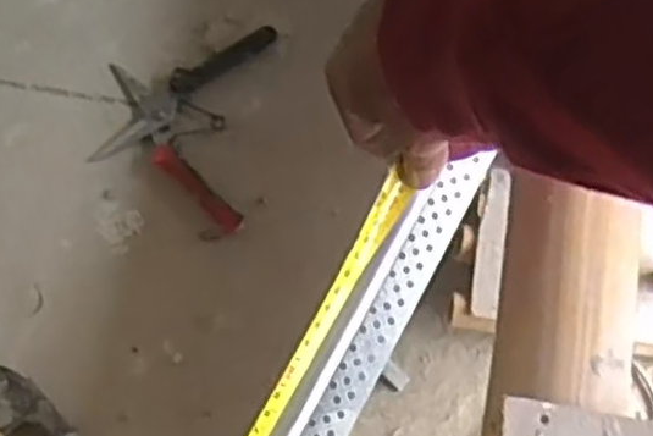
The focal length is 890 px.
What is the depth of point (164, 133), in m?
0.678
